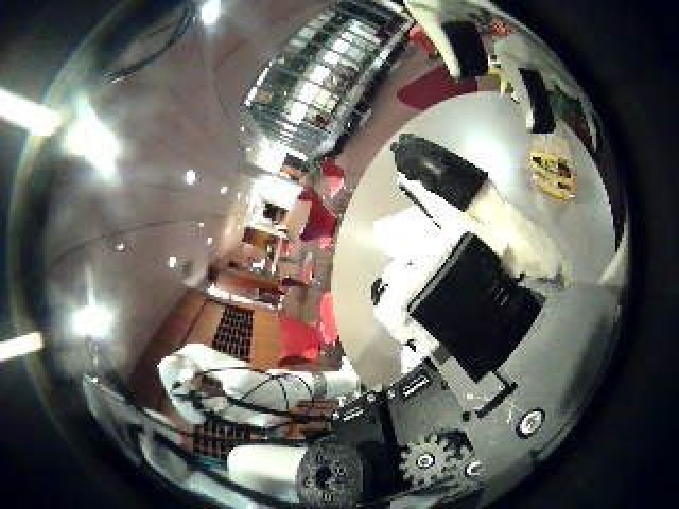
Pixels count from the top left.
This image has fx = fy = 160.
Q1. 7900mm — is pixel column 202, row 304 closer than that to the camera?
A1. yep

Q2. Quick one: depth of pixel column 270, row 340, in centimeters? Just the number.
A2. 315.4

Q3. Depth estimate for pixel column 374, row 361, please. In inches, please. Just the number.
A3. 15.1

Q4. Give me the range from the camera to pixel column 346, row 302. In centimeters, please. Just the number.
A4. 59.3

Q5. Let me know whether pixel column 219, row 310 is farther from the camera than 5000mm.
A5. nope

